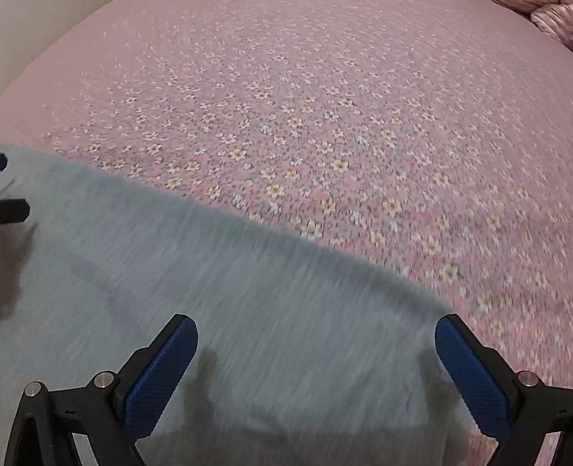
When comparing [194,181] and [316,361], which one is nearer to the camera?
[316,361]

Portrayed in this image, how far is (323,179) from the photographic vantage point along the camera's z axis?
19.3 centimetres

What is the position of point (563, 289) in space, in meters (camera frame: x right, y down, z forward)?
(0.198, 0.042, 0.138)

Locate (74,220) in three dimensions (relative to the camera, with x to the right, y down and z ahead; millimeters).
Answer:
(-170, -10, 191)

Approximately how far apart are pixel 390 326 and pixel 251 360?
72 millimetres

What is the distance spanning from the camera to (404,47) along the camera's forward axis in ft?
0.951

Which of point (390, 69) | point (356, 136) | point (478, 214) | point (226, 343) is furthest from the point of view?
point (390, 69)

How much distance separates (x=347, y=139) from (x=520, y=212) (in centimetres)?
14.7

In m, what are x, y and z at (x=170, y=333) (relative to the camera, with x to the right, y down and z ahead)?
(-0.043, 0.036, 0.097)

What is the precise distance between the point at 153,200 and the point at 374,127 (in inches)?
6.91

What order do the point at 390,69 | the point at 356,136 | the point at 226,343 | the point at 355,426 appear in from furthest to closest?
the point at 390,69 > the point at 356,136 > the point at 226,343 > the point at 355,426

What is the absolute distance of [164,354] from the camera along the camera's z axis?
0.285 ft

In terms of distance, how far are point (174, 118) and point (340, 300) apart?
209 mm

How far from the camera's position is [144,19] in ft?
1.387

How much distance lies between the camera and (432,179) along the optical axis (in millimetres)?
188

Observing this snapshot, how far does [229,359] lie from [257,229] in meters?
0.075

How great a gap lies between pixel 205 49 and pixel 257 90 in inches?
5.37

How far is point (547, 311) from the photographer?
0.438 ft

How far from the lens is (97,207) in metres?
0.194

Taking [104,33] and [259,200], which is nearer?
[259,200]

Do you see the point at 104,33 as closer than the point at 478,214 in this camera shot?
No

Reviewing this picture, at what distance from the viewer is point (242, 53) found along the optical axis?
289 mm

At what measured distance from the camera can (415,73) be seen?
259mm
